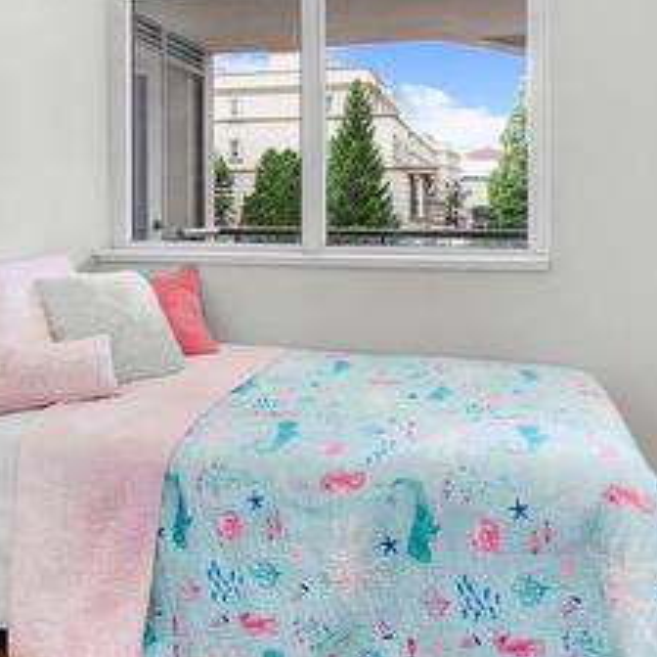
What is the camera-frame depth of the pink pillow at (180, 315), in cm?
314.5
